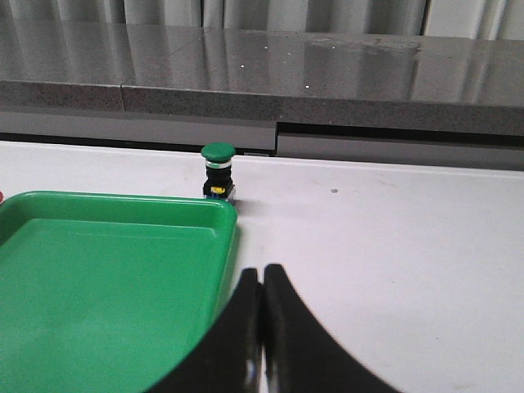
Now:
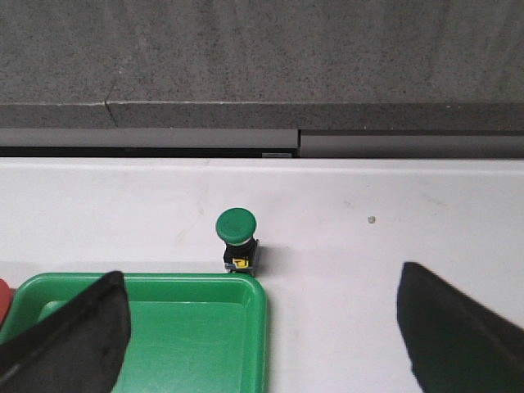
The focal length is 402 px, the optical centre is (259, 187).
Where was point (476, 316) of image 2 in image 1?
on the gripper
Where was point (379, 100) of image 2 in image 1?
[340, 97]
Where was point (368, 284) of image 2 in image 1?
[329, 225]
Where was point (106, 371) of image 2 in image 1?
on the gripper
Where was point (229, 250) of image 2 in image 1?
[209, 177]
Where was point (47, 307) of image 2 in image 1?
[31, 222]
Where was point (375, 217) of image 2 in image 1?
[337, 189]
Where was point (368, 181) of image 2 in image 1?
[333, 171]
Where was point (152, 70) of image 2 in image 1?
[162, 76]
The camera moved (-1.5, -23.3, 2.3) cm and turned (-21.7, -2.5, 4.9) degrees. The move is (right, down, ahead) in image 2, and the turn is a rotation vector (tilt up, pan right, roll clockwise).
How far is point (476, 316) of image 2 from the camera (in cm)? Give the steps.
In image 1: it moves with the camera, so can't triangulate
Estimated depth ~ 8.3 cm
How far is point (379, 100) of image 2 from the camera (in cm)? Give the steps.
In image 1: (340, 97)
Lens distortion: small
Corrected for the turn = (340, 97) rotated by (21.7, 2.5, -4.9) degrees = (359, -99)
Disparity in y = -99 - 100 = -199 px
Pixels from centre = -99 - 187 = -286 px
Depth = (focal length * move down - pixels from centre * move ahead) / disparity = (402 * (-23.3) - (-286) * 2.3) / (-199) = (-9366.6 - (-657.8)) / (-199) = -8708.8 / (-199) = 43.8 cm
